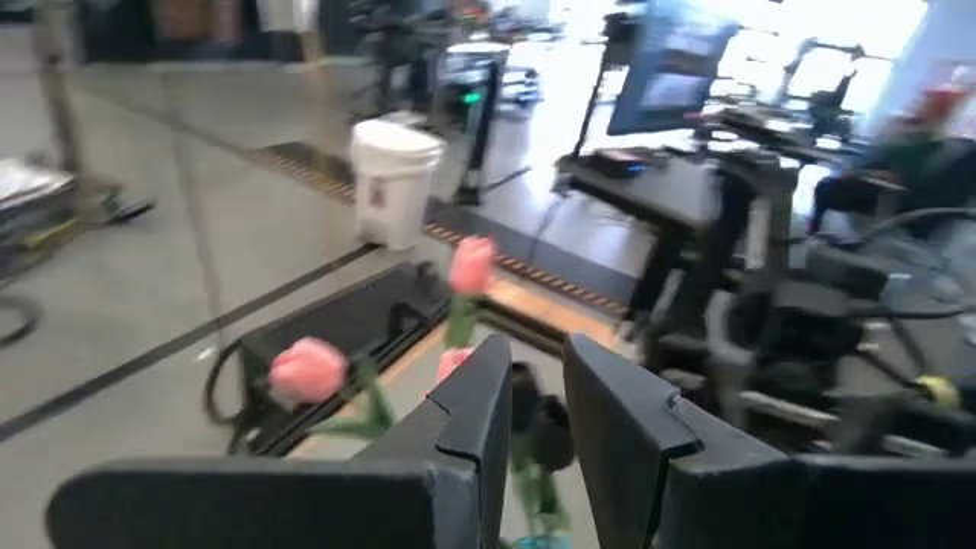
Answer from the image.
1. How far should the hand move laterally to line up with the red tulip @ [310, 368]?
left by 12.4 centimeters
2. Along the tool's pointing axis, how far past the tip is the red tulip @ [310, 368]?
17.2 centimeters
